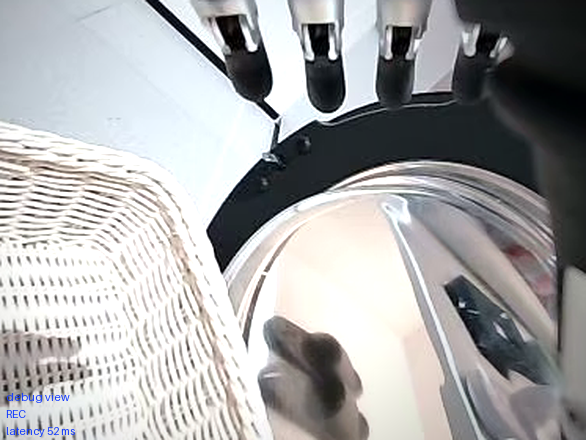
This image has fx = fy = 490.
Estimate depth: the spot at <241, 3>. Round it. Close to 14cm.
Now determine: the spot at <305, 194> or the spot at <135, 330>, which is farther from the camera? the spot at <305, 194>
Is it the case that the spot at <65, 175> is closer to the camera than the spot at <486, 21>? no
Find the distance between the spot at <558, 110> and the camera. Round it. I'd estimate 6cm.
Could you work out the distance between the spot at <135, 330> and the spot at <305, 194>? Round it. roughly 17cm
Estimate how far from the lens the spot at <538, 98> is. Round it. Depth: 6cm.
